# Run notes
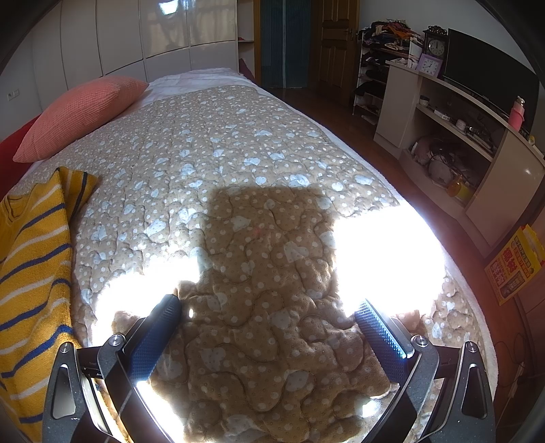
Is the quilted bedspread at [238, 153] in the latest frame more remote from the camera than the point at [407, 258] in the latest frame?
Yep.
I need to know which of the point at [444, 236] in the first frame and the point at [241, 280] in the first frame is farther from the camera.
The point at [444, 236] in the first frame.
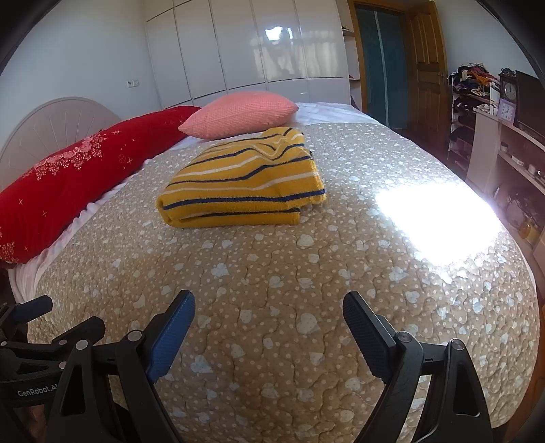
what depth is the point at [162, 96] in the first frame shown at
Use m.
About 0.470m.
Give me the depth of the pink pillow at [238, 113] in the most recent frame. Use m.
About 0.601m.
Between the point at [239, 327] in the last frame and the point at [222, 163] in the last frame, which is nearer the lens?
The point at [239, 327] in the last frame.
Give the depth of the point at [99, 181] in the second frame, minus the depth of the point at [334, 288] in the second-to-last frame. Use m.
0.375m.
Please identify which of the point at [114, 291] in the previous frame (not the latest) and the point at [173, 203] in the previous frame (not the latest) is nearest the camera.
The point at [114, 291] in the previous frame (not the latest).
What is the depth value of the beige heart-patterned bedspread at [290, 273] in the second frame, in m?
About 0.190m.
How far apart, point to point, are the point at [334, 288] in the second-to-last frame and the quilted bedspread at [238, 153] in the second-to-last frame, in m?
About 0.155m.
